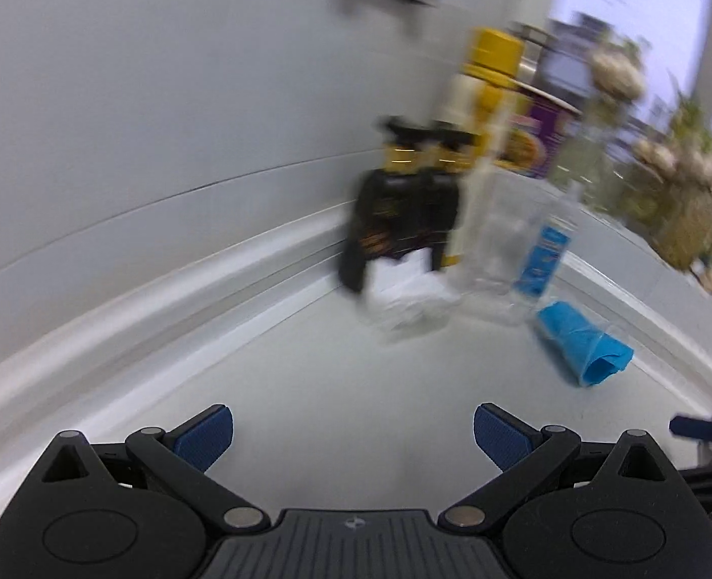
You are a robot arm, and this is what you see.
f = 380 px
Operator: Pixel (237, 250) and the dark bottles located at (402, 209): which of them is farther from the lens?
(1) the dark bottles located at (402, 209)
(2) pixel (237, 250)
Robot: 1
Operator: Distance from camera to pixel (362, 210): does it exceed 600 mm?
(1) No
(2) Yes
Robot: 1
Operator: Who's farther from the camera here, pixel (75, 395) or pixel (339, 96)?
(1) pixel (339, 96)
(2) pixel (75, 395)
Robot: 1
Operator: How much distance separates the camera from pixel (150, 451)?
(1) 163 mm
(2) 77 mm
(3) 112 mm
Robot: 2
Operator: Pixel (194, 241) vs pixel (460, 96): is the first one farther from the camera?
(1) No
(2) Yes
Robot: 1
